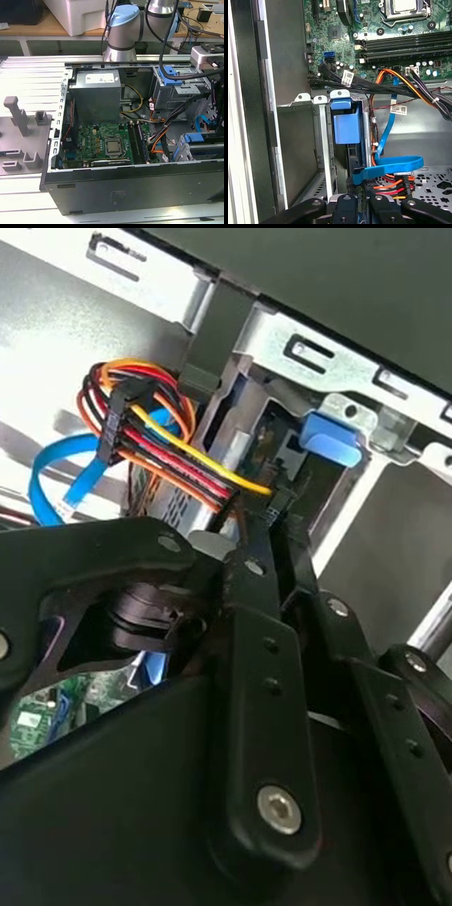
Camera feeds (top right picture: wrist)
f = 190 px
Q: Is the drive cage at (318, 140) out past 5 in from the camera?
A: yes
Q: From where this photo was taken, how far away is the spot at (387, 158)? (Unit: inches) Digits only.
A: 8.5
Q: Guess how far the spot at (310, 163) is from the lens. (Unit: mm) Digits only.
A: 293
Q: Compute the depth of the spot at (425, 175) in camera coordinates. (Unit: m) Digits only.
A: 0.290
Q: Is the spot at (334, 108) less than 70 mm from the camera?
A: no
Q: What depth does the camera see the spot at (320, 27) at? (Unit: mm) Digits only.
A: 302
